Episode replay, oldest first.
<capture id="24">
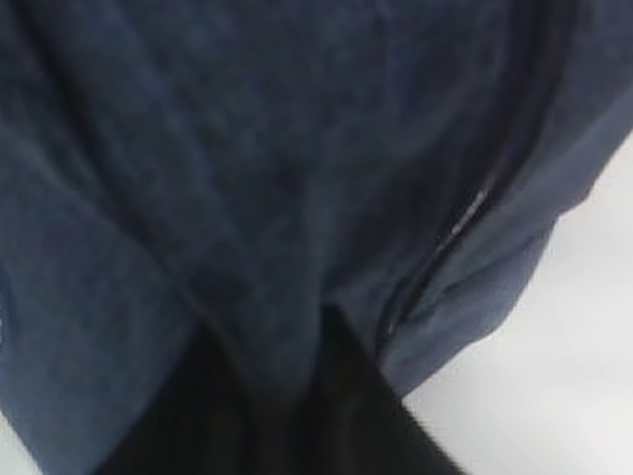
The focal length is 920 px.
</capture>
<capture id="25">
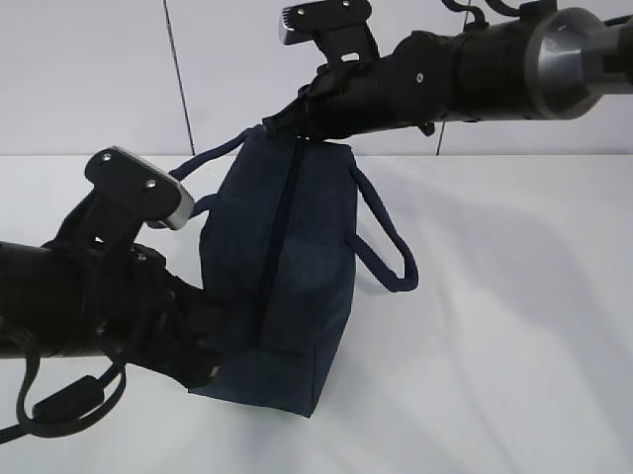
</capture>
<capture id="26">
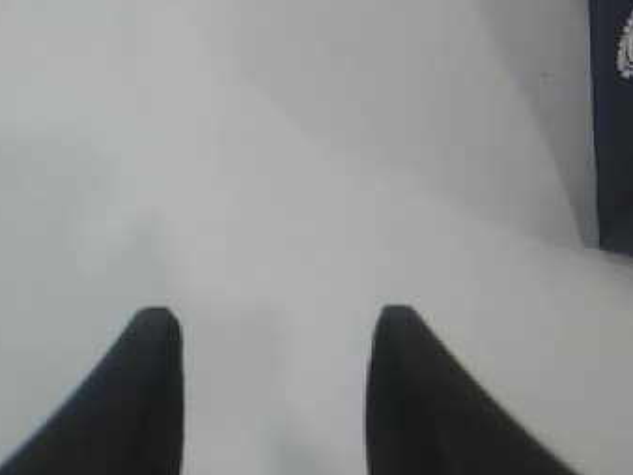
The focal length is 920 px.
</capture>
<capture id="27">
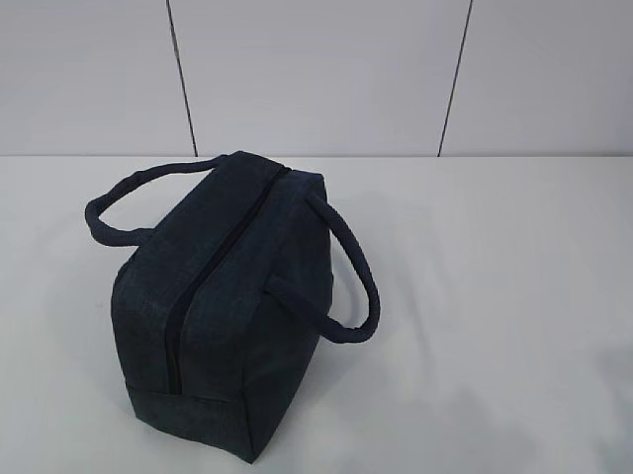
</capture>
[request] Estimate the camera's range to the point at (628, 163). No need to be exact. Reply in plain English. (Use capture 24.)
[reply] Close to 29 cm.
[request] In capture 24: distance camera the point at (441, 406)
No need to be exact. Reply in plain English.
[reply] Roughly 26 cm.
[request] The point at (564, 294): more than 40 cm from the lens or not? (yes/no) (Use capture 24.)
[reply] no
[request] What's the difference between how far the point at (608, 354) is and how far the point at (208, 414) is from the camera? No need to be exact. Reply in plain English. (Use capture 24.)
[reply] Estimated 18 cm.
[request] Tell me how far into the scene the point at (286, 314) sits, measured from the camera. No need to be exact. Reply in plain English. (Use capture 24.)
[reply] Maybe 10 cm.
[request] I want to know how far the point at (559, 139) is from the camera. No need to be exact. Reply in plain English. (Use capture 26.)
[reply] It's 44 cm away.
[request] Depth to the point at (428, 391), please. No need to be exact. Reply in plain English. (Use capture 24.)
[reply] The point at (428, 391) sits about 27 cm away.
